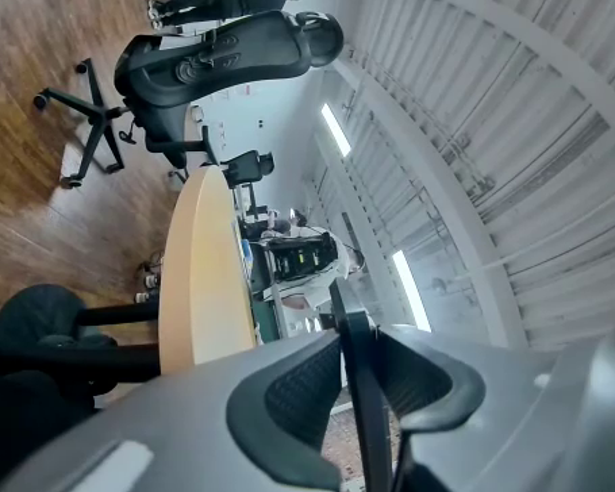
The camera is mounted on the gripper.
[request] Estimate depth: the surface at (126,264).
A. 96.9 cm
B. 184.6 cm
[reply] A. 96.9 cm
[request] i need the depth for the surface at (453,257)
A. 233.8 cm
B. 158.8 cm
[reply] A. 233.8 cm
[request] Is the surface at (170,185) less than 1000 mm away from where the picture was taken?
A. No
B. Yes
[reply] A. No
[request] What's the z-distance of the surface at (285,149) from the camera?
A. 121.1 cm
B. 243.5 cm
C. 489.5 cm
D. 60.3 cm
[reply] C. 489.5 cm
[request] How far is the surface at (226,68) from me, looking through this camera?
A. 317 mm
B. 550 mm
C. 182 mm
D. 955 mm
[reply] B. 550 mm
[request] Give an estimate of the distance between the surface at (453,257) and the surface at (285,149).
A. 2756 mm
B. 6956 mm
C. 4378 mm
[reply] C. 4378 mm
